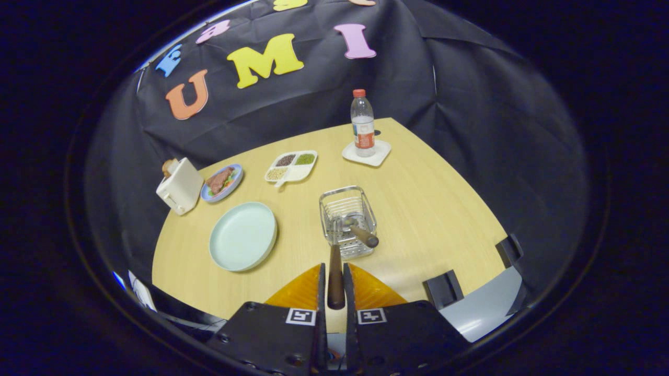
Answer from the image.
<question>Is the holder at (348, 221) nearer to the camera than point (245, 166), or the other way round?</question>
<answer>the holder at (348, 221)</answer>
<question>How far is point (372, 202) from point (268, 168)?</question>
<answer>41.8 cm</answer>
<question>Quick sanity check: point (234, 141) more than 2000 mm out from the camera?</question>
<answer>no</answer>
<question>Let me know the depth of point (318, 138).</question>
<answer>69.9 cm</answer>
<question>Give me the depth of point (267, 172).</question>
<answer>53.0 cm</answer>
